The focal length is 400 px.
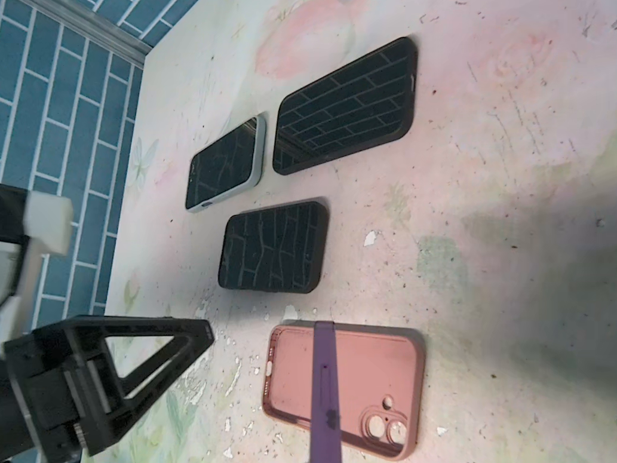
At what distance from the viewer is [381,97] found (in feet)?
1.07

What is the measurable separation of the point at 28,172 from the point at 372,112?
2.084 ft

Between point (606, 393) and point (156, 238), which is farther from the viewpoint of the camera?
point (156, 238)

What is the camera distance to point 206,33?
629mm

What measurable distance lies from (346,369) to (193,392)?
223 millimetres

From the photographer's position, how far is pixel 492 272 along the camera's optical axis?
0.771 ft

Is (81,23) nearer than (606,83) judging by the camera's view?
No

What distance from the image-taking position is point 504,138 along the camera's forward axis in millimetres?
254

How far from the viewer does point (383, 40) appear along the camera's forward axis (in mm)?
355

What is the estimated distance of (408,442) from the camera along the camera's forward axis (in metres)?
0.24

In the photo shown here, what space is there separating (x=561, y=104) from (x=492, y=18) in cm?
8.3

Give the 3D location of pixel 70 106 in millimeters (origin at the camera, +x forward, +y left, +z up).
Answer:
(764, 420, 200)

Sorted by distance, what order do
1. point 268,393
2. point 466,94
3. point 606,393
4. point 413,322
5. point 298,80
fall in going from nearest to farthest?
1. point 606,393
2. point 413,322
3. point 466,94
4. point 268,393
5. point 298,80

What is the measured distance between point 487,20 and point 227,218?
11.25 inches

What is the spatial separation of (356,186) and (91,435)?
0.789 ft

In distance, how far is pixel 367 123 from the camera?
33.0cm

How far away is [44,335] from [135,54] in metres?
0.77

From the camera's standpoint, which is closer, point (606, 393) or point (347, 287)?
point (606, 393)

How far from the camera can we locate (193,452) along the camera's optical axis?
1.332ft

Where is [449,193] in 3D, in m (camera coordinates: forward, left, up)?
(0.270, -0.094, 0.021)

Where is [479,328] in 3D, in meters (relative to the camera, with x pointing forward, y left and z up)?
(0.231, -0.102, -0.054)

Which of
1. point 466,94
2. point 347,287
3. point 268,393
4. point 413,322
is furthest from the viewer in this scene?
point 268,393

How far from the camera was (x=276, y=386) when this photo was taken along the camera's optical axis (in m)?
0.34
